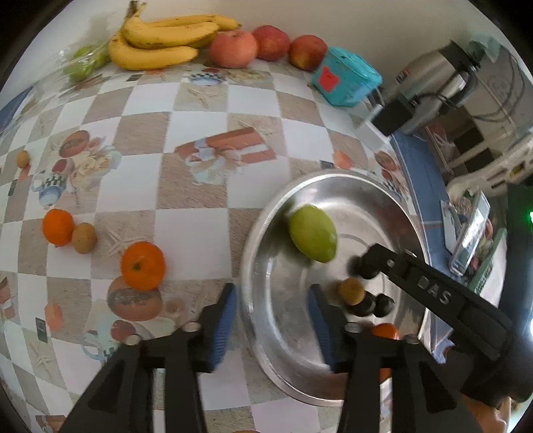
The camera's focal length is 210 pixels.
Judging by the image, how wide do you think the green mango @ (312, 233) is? Close to 37 millimetres.
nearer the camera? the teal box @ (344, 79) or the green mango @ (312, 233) the green mango
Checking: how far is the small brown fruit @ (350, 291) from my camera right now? 167 millimetres from the camera.
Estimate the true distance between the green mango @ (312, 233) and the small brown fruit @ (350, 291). Somewhere around 64 millimetres.
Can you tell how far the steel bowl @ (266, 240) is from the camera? That's 159 millimetres.
